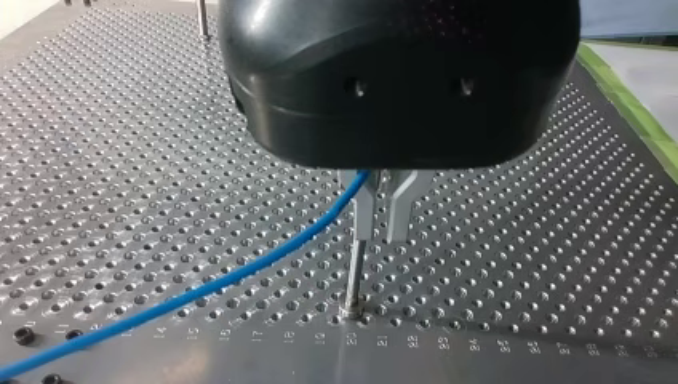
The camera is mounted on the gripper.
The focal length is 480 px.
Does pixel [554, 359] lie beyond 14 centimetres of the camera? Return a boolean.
True
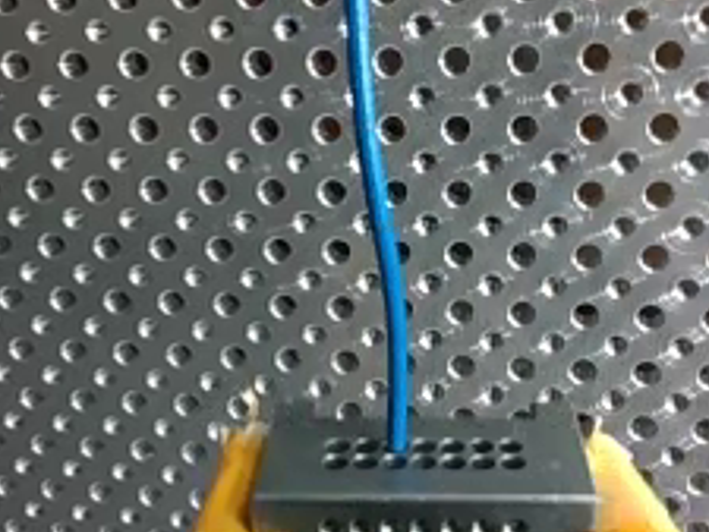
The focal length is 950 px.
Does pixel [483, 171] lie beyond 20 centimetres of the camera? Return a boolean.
True
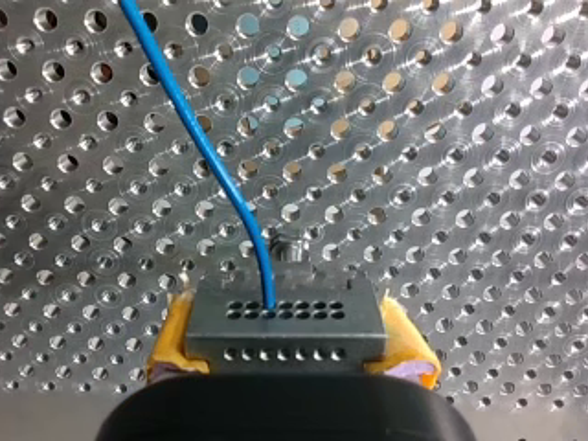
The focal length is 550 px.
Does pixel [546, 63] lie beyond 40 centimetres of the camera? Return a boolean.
False
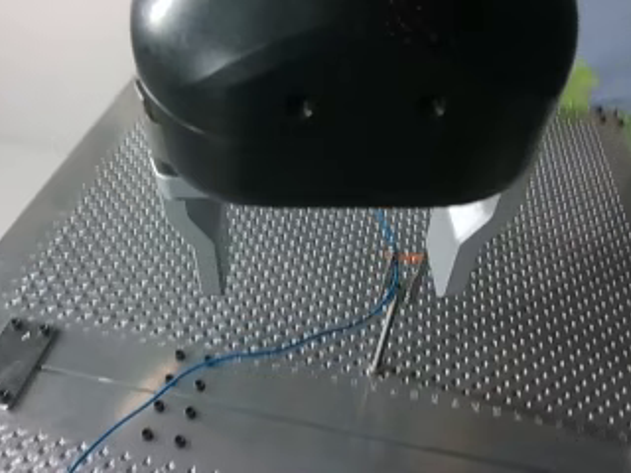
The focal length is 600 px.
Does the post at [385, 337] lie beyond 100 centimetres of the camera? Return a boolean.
False
